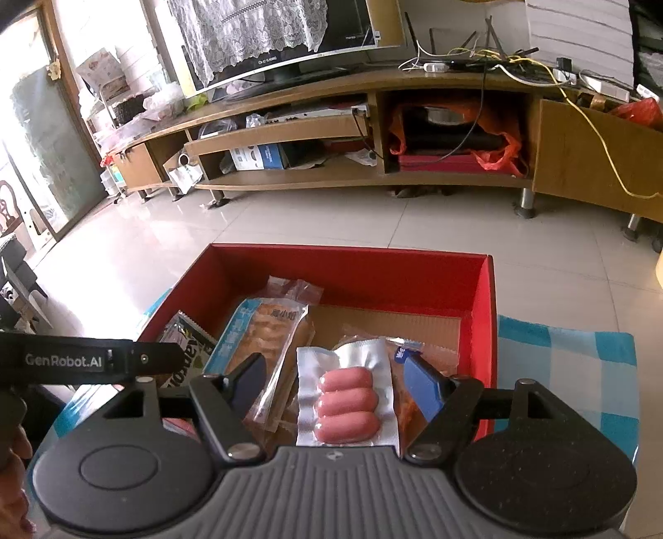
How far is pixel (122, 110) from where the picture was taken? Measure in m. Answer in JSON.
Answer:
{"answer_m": 1.193}
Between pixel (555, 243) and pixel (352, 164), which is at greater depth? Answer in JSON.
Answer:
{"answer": "pixel (352, 164)"}
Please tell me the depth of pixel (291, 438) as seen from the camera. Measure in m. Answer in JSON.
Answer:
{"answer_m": 0.202}
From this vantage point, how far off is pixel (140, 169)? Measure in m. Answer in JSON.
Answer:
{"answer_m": 1.267}
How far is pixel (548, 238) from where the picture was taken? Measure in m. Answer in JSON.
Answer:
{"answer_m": 0.670}
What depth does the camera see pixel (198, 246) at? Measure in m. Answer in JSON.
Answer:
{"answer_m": 1.005}
